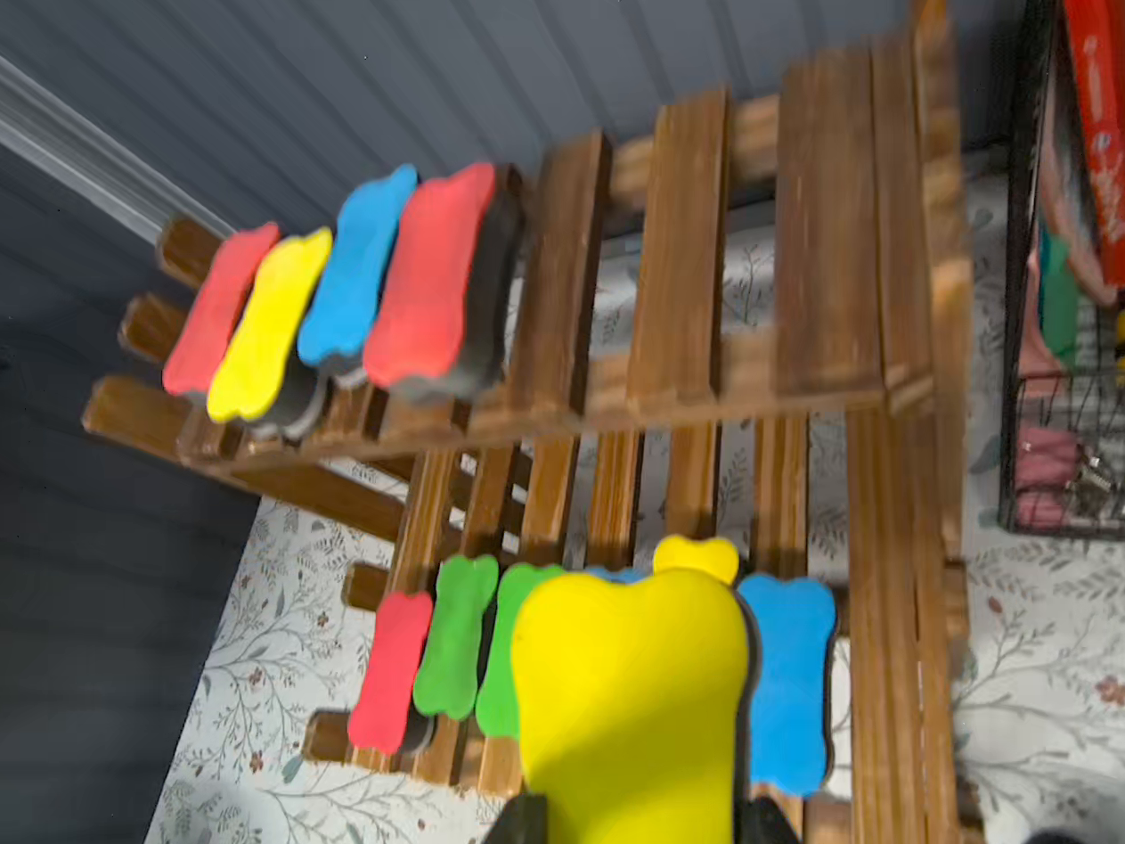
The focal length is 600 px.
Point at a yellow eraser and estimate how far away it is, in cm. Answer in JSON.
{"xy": [250, 372], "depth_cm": 21.0}
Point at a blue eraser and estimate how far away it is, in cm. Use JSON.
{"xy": [791, 606], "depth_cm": 23.5}
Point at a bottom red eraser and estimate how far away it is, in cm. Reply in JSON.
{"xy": [404, 610], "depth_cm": 30.8}
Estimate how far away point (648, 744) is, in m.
0.091
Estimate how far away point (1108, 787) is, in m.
0.303
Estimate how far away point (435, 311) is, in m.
0.177
